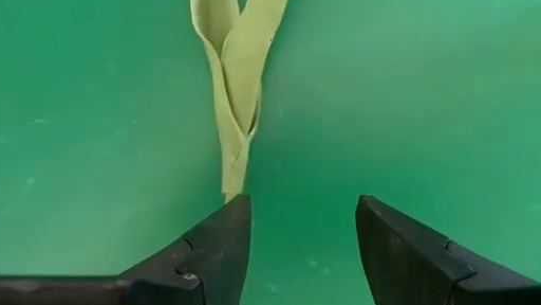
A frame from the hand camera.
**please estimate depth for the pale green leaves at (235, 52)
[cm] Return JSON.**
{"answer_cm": 13.2}

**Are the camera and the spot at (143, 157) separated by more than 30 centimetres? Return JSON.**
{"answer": false}

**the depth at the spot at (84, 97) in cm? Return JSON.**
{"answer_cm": 13.7}

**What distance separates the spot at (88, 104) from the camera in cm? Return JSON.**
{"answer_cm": 13.7}

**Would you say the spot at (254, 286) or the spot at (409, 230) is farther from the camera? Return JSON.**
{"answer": "spot at (254, 286)"}

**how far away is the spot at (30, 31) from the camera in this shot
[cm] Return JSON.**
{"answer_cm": 13.6}

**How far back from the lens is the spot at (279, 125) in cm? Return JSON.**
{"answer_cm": 13.6}

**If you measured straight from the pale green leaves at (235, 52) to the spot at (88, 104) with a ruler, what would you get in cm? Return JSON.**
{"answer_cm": 6.3}

